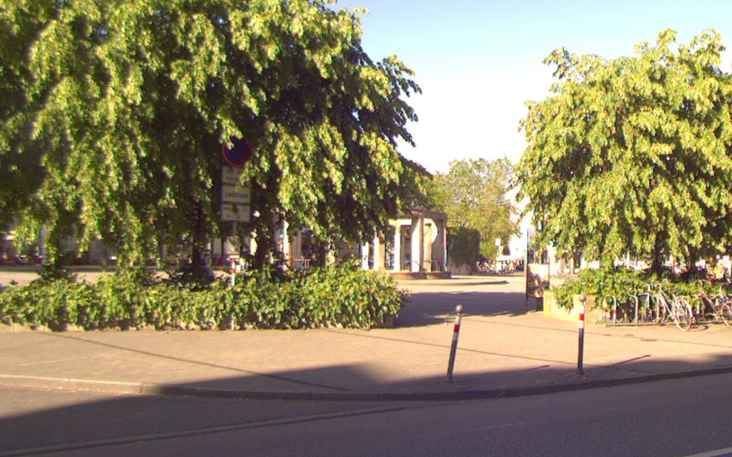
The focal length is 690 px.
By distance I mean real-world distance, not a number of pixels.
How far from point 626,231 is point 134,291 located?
10638 mm

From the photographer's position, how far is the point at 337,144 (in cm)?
1360

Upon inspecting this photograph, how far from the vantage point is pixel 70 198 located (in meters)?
13.8

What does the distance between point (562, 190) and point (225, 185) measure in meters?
7.79

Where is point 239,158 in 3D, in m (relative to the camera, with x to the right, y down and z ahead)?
(-2.43, -1.33, 14.37)

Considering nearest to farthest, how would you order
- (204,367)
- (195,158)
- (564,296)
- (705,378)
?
(705,378), (204,367), (195,158), (564,296)

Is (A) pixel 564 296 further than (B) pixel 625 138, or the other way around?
(A) pixel 564 296

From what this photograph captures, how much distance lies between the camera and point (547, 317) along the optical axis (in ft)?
50.7

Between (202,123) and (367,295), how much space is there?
441 centimetres

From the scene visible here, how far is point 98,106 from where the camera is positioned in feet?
40.3

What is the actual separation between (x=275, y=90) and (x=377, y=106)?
2.14 metres

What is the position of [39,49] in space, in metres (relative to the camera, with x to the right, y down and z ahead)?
(-5.26, -2.80, 12.49)

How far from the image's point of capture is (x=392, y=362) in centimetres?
967

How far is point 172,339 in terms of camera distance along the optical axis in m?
12.1

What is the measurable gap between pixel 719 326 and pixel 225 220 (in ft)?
36.0

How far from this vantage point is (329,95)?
14.5m

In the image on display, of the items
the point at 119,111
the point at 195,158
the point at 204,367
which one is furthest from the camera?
the point at 195,158

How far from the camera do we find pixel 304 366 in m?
9.47

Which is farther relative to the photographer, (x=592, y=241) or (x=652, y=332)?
(x=592, y=241)

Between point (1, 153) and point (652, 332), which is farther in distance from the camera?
point (1, 153)

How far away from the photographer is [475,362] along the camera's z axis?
9841 mm

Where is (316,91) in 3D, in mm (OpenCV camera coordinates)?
(-918, -2607, 14088)

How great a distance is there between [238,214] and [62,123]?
10.9ft
